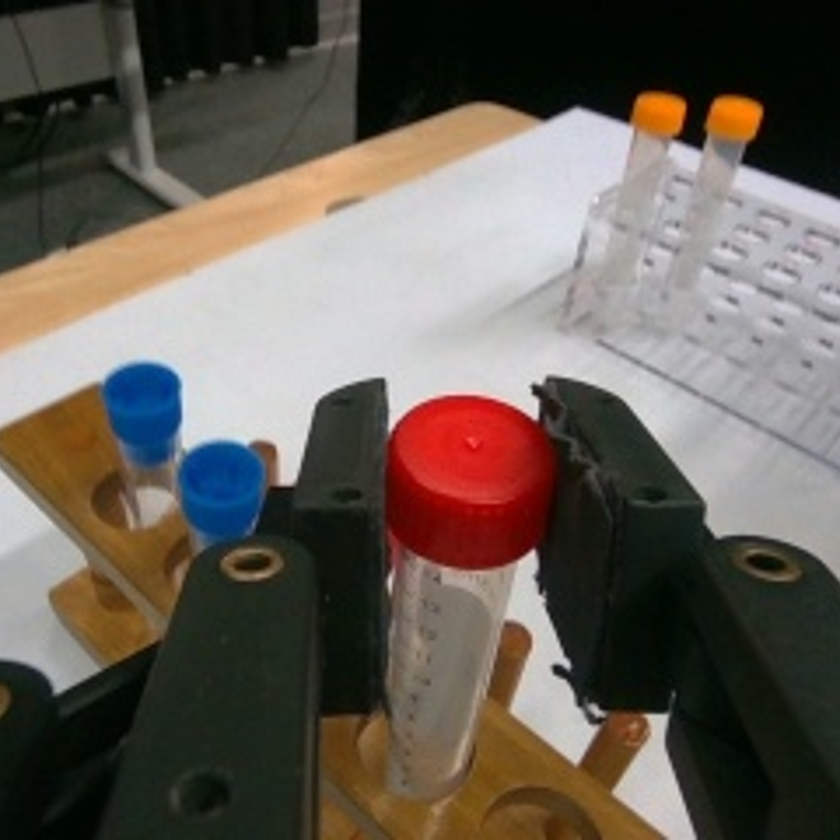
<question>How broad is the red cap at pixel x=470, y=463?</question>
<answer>0.019 meters</answer>
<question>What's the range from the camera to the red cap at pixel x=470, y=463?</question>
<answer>0.084 meters</answer>
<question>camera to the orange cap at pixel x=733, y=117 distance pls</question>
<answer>0.323 meters</answer>
